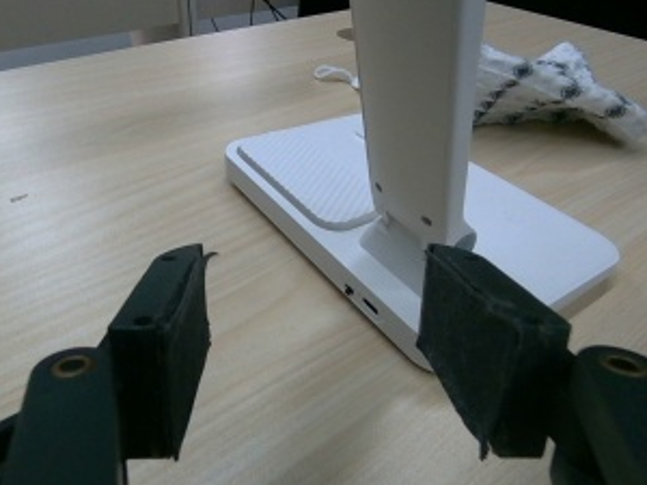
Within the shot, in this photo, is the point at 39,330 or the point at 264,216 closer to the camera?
the point at 39,330

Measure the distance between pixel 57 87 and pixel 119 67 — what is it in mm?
59

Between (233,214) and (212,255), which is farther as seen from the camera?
(233,214)

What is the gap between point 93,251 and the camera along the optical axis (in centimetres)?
20.9

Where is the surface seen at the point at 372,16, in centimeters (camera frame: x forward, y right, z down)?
(12.8, 1.3, -6.1)

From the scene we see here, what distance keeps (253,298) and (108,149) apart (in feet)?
0.511

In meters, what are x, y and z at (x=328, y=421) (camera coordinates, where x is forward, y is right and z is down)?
(0.158, 0.001, 0.060)

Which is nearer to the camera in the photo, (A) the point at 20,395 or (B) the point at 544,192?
(A) the point at 20,395

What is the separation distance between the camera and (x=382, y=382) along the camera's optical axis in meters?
0.171

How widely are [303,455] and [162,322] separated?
0.320 ft

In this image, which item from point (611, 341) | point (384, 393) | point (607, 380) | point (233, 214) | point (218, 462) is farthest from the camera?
point (233, 214)

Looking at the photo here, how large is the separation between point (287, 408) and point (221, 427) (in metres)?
0.023

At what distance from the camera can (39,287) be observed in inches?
7.40

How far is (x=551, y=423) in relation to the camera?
0.241 feet

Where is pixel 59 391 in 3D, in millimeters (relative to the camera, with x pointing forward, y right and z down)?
(58, -35, 20)

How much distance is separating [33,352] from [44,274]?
4.3 cm

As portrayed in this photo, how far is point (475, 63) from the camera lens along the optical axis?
0.119m

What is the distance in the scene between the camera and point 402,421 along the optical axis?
161mm

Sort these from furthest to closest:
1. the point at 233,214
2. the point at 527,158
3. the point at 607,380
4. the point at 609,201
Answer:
1. the point at 527,158
2. the point at 609,201
3. the point at 233,214
4. the point at 607,380

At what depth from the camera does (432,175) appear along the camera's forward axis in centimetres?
14.8

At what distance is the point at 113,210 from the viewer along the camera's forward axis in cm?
23.3

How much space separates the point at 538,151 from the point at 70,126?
31.0 cm

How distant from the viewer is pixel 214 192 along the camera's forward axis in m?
0.252
